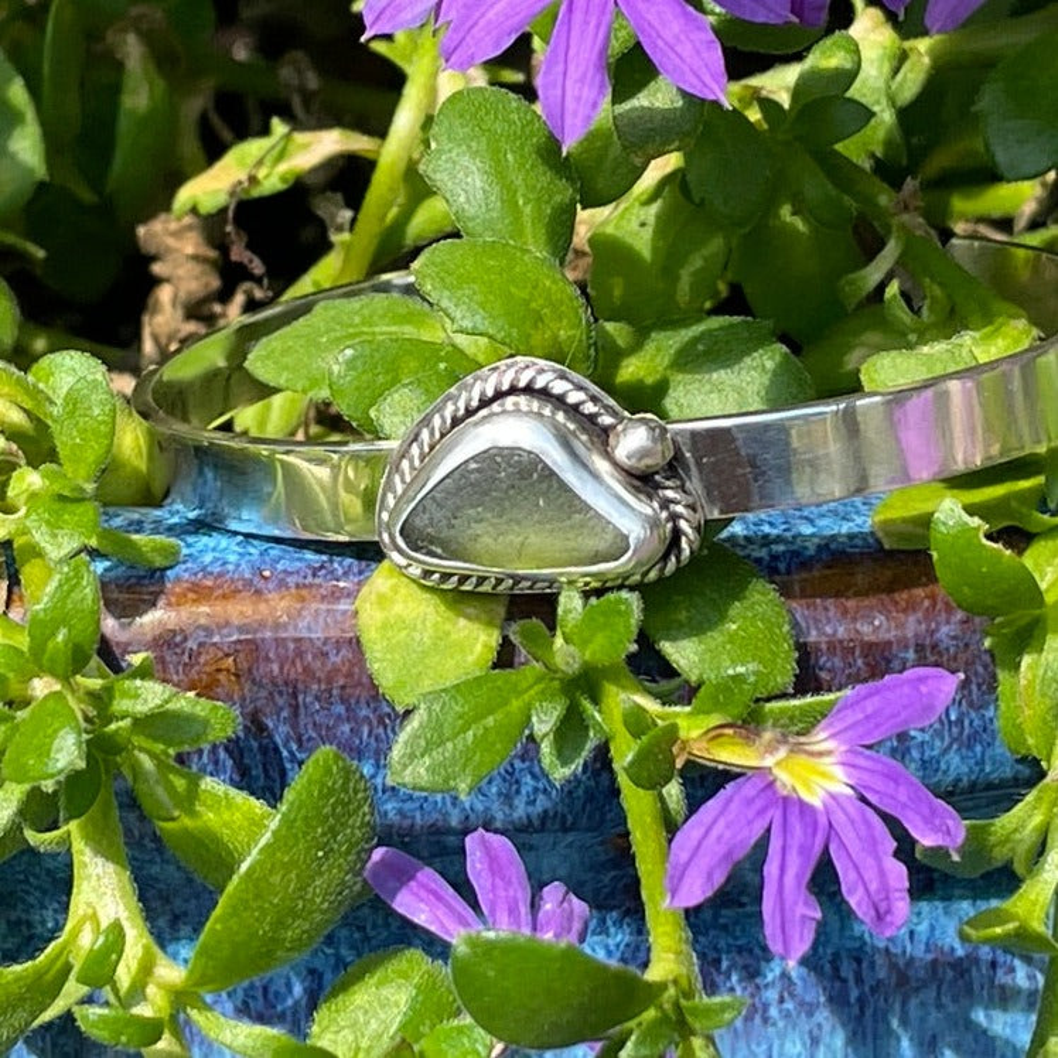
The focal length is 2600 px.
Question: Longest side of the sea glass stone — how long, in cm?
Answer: 1.7 centimetres

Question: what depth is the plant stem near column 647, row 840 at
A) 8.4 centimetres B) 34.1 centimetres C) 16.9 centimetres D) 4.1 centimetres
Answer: C) 16.9 centimetres

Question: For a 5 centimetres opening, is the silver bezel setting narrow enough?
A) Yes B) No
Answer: A) Yes

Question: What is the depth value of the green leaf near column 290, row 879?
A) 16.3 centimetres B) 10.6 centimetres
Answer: A) 16.3 centimetres

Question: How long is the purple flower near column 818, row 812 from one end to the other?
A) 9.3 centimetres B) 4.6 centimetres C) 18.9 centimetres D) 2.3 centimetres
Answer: D) 2.3 centimetres

